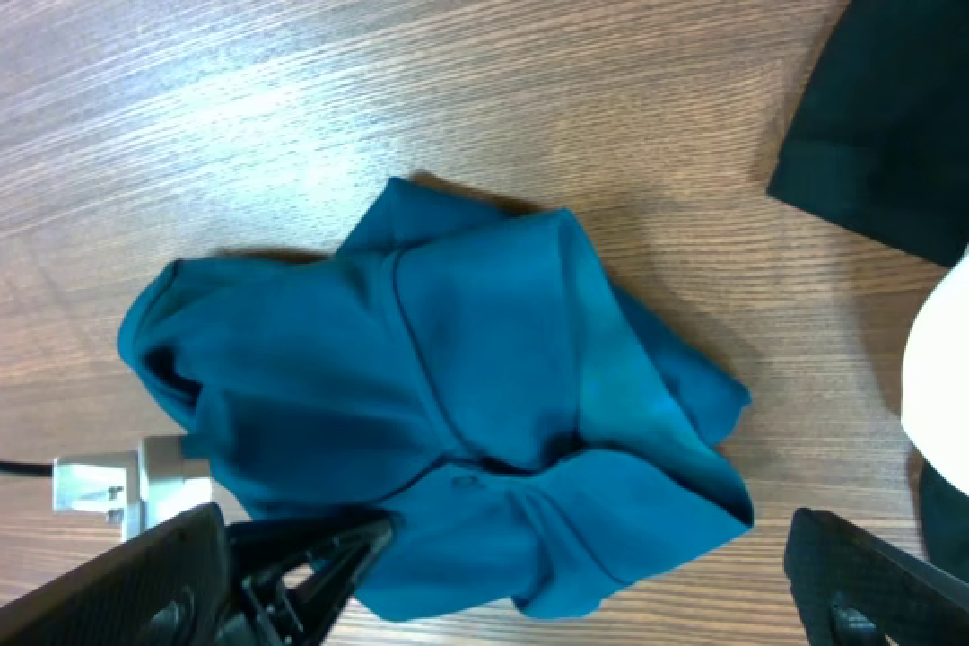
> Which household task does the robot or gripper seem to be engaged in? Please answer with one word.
Folding
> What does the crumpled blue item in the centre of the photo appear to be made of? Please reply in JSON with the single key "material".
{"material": "fabric"}
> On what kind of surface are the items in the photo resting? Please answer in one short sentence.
The items are resting on a brown surface with a wood-grain pattern.
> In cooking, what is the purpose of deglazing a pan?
To loosen browned bits for a sauce
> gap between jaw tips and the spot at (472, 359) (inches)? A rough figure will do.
7
